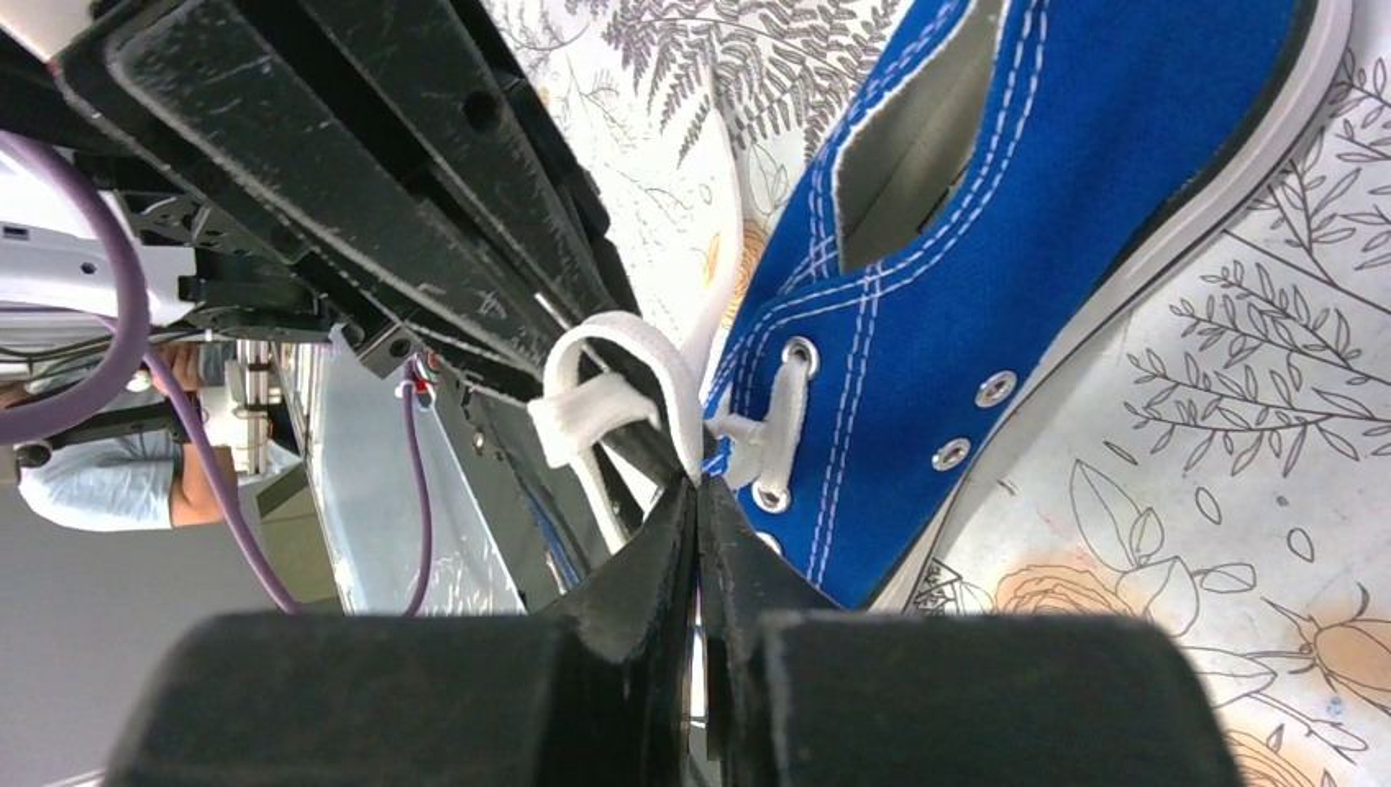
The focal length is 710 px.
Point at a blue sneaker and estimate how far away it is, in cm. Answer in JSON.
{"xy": [1065, 130], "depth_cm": 10.0}
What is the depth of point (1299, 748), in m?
0.133
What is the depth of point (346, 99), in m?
0.126
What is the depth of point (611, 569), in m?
0.094
